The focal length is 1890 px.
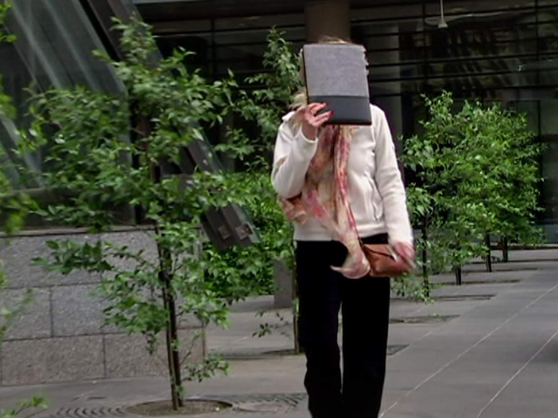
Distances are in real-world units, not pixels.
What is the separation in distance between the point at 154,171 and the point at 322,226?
415 centimetres

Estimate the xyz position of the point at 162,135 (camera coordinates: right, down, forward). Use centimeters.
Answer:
(-69, -43, 1112)

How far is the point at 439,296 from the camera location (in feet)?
83.8

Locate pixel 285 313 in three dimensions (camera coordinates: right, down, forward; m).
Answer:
(0.08, 1.27, 22.94)

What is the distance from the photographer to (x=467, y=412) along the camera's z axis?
10838mm

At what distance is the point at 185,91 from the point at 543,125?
3668 cm

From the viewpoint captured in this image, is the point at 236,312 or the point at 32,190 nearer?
the point at 32,190

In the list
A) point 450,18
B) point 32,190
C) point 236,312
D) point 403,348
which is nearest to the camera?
point 32,190

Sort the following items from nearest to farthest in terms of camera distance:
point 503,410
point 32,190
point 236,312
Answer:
1. point 503,410
2. point 32,190
3. point 236,312

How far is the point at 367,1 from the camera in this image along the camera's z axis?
49.2m

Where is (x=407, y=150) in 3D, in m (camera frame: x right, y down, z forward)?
(1.36, -0.62, 19.90)

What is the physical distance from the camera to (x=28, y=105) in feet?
46.4

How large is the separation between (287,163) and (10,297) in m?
6.65

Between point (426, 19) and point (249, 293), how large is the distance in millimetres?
38517

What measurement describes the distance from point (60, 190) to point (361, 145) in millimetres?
4958

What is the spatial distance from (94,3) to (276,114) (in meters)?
1.83

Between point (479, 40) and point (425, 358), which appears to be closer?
point (425, 358)

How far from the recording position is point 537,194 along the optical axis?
34.9m

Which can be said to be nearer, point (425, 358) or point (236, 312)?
point (425, 358)

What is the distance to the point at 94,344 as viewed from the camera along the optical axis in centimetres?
1408

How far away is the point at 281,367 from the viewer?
1493 centimetres

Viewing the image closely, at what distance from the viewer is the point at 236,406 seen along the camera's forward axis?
38.8ft

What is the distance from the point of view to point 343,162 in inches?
298
